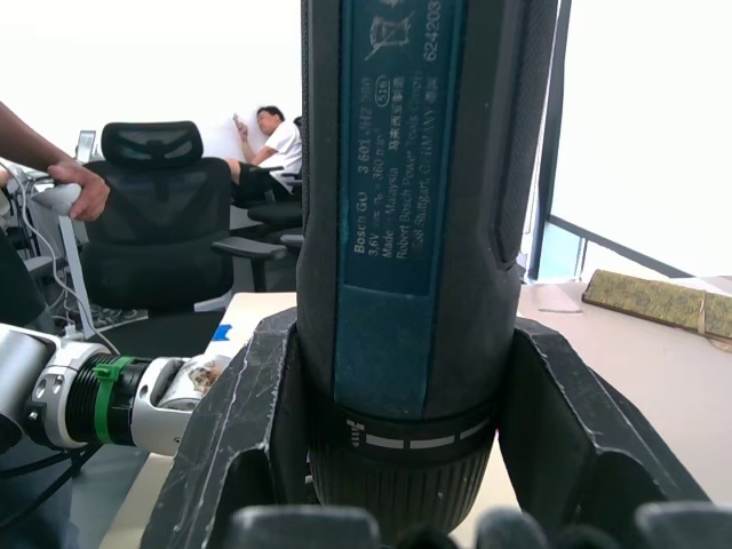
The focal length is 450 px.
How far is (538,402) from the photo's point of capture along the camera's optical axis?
6.9 cm

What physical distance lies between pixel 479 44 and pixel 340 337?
0.04 m

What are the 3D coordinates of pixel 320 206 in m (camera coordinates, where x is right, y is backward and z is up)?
(-0.006, -0.065, 0.010)

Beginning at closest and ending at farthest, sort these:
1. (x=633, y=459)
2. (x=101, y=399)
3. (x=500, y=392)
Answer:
(x=633, y=459) < (x=500, y=392) < (x=101, y=399)

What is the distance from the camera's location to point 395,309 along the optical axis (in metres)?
0.07

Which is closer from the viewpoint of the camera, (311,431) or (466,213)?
(466,213)

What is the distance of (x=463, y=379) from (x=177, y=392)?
0.798 feet

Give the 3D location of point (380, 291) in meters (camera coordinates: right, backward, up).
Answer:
(0.002, -0.064, -0.002)

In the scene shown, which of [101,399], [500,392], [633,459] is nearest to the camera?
[633,459]

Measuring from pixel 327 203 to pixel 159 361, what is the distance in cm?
26.3

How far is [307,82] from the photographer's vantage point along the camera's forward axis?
0.06 metres

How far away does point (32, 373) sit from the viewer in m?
0.28

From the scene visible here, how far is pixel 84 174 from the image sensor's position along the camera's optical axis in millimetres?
667

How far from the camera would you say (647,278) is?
0.58m

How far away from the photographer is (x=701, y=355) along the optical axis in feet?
1.58

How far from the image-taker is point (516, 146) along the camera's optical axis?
0.06 meters

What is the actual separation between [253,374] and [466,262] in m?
0.04

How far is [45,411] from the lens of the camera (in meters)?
0.28

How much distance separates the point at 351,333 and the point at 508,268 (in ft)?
0.08

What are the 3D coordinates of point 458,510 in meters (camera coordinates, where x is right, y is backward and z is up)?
(0.018, -0.085, -0.044)

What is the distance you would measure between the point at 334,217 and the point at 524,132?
2.8 cm

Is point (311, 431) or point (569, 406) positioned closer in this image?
point (569, 406)
